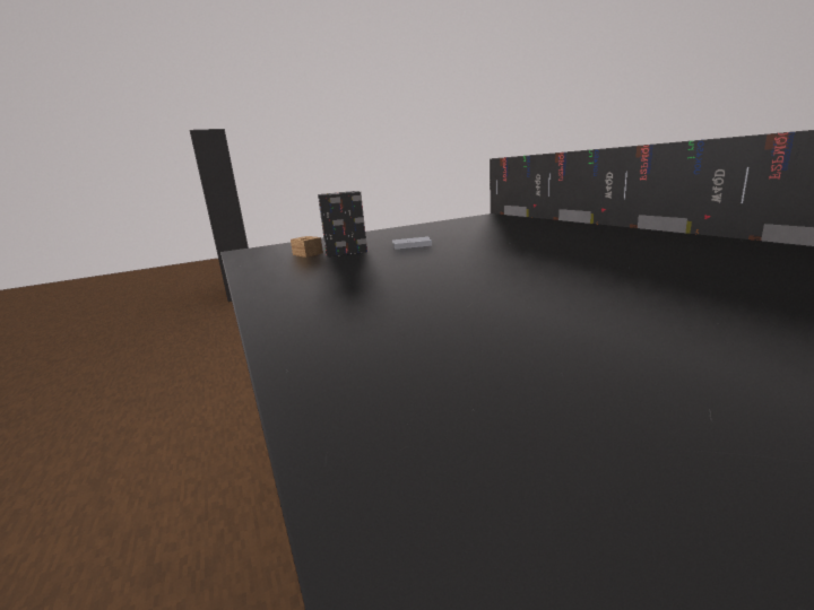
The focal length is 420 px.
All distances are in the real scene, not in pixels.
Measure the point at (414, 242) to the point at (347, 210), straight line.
7.7 inches
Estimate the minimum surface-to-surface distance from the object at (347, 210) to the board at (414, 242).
2.9 inches
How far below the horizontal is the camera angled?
18 deg
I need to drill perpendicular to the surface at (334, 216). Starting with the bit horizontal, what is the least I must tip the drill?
0 deg
